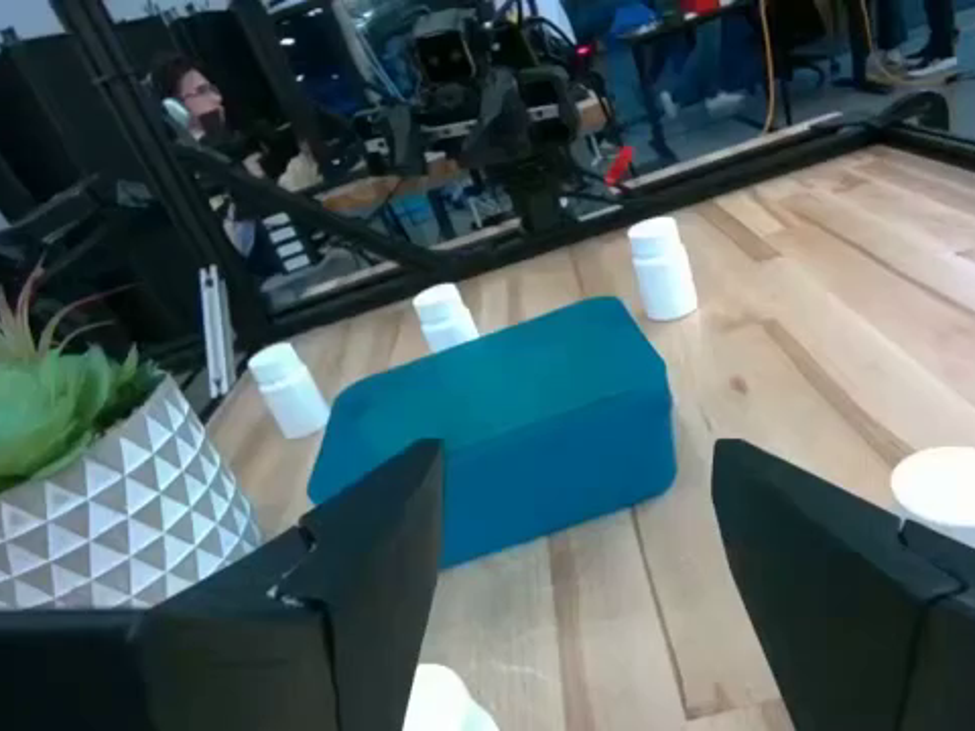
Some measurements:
left/right shift for the green plant: Left 236 millimetres.
tool tip to the bottle at 287,388: 448 millimetres.
the green plant offset from fingertips along pointing direction: 175 millimetres.
